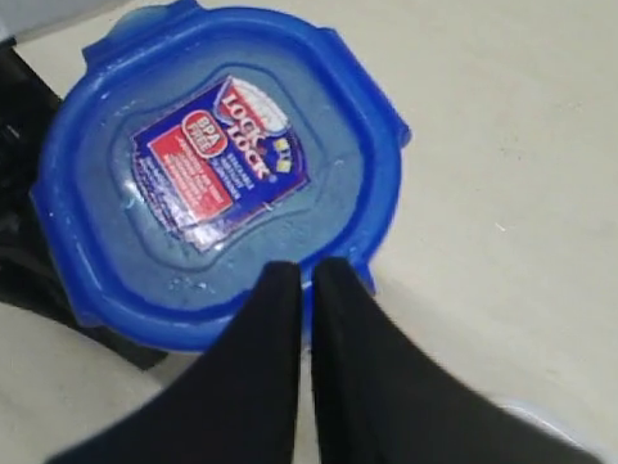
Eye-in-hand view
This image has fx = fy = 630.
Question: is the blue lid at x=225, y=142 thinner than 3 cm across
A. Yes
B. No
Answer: B

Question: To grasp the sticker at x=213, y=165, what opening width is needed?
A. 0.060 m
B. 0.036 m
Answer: B

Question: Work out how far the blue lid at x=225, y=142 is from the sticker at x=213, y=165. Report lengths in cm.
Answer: 0.6 cm

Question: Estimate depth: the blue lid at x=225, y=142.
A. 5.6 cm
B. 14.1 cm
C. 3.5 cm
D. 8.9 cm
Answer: B

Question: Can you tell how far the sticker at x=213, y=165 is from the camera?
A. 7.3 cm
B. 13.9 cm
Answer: B

